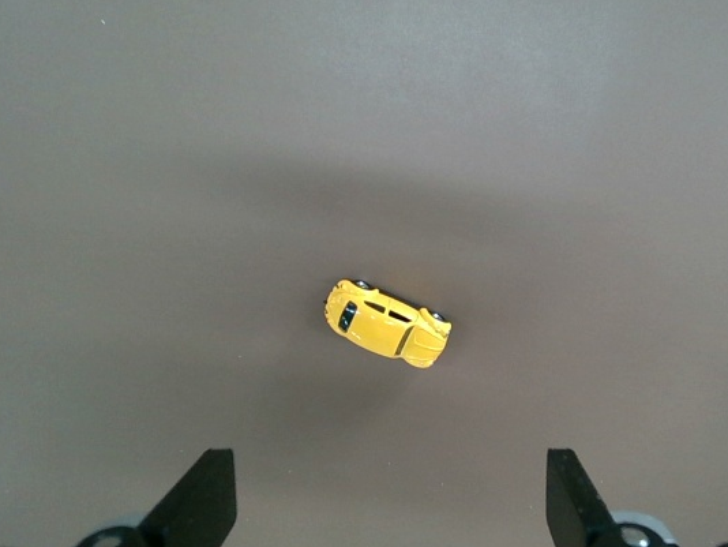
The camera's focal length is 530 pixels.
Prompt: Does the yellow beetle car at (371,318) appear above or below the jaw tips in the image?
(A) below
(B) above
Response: B

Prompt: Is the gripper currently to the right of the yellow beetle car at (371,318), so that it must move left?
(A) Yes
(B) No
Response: A

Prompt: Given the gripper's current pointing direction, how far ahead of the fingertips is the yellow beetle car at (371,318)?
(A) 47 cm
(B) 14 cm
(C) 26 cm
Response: C

